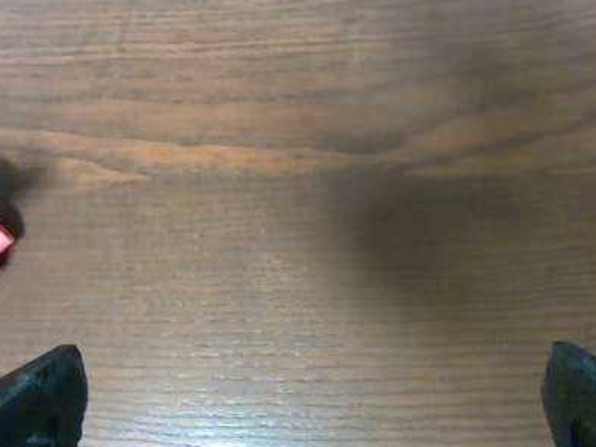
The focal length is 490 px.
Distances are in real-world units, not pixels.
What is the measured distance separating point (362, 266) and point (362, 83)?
106 mm

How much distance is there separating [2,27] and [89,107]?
9.2cm

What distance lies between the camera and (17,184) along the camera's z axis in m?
0.283

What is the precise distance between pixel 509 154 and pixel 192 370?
0.199 m

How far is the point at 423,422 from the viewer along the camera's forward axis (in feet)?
0.750

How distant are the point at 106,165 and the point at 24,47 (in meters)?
0.105

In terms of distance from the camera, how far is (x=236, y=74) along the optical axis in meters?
0.288

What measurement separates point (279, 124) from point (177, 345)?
130 mm

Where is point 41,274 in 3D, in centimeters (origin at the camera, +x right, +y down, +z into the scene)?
(-13.7, 2.7, 26.6)

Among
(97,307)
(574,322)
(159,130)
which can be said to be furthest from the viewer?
(159,130)

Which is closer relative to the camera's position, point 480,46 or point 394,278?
point 394,278

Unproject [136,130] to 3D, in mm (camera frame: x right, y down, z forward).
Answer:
(-93, -54, 285)

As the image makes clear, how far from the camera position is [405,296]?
245 mm

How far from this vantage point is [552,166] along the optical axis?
254 millimetres

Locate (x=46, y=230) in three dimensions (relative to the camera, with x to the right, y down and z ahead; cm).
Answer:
(-13.9, 0.4, 27.3)

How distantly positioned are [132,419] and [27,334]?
7.2 cm

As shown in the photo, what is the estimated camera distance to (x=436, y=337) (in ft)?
0.781

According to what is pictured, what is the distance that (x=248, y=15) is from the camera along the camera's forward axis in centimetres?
29.9

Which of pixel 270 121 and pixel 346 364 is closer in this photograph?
pixel 346 364

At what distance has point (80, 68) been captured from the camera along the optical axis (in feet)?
0.984

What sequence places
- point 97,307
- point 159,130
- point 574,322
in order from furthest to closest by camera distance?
point 159,130, point 97,307, point 574,322

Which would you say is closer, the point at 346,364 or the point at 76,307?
the point at 346,364

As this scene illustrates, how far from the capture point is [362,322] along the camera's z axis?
243 millimetres
